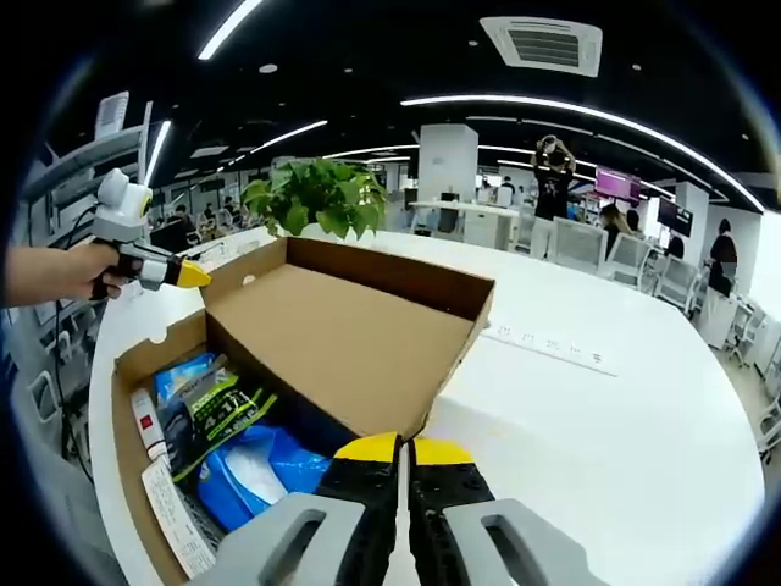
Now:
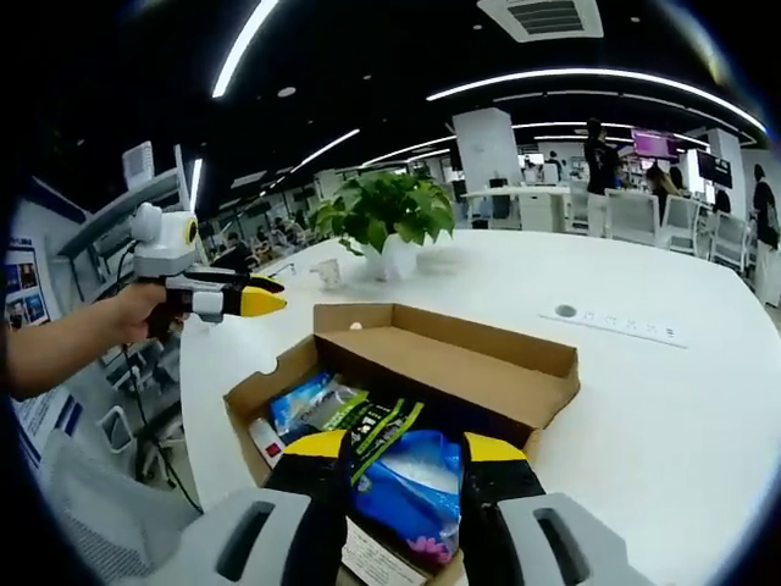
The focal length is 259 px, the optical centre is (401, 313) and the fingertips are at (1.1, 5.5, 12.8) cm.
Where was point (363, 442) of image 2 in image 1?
[215, 428]
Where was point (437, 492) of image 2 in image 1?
[254, 496]
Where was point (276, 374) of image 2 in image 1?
[164, 344]
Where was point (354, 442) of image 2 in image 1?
[208, 427]
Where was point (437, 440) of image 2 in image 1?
[271, 439]
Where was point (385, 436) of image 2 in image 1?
[234, 425]
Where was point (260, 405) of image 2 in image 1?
[147, 376]
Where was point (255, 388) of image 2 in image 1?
[144, 356]
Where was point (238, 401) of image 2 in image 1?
[126, 366]
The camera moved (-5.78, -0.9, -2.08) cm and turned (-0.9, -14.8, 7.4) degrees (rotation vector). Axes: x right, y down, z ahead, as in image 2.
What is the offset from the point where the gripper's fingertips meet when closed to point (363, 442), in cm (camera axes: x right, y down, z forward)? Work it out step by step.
In image 1: (215, 428)
Lens distortion: too large to triangulate
Depth by eye ≈ 20.4 cm
Right of the camera ≈ -3.3 cm
Down from the camera ≈ 11.3 cm
From the fingertips = (right, down, depth) − fingertips = (-3.3, 11.3, 20.4) − (1.1, 5.5, 12.8) = (-4.4, 5.8, 7.6) cm
Between the fingers? no
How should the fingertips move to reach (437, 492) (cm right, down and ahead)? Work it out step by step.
In image 1: (254, 496)
Lens distortion: too large to triangulate
Depth by eye ≈ 13.5 cm
Right of the camera ≈ 2.3 cm
Down from the camera ≈ 11.4 cm
From the fingertips = (right, down, depth) − fingertips = (2.3, 11.4, 13.5) − (1.1, 5.5, 12.8) = (1.2, 5.9, 0.7) cm
Between the fingers? no
